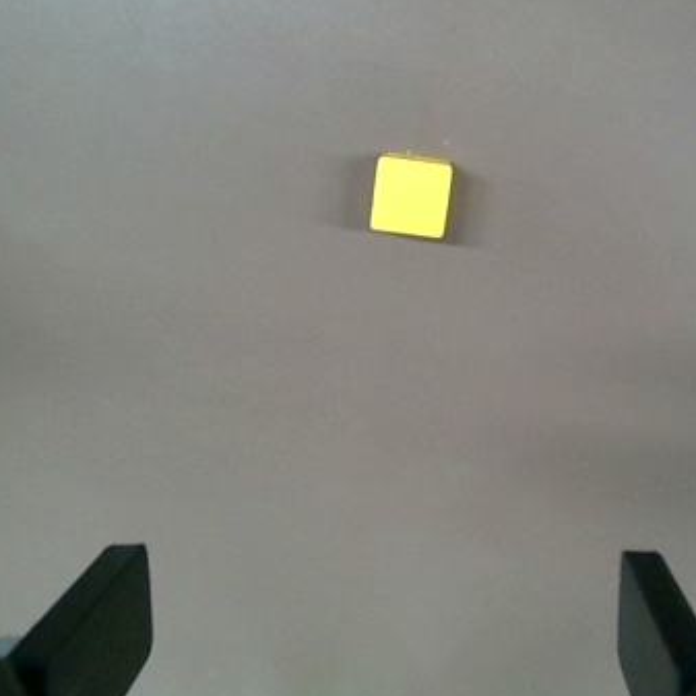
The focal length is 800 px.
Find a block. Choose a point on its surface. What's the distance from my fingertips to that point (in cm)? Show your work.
Where the fingertips would meet: pixel (392, 571), depth ≈ 16.4 cm
Block: pixel (409, 195), depth ≈ 53.3 cm
Forward = object depth − fingertip depth = 53.3 − 16.4 = 36.9 cm
Right of the fingertips ≈ -1.3 cm
Down from the fingertips ≈ -11.6 cm
Distance = √(forward² + right² + down²) = √(36.9² + (-1.3)² + (-11.6)²) = 38.7 cm
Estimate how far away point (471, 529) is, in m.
0.631
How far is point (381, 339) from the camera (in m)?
0.603
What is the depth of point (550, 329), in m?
0.597
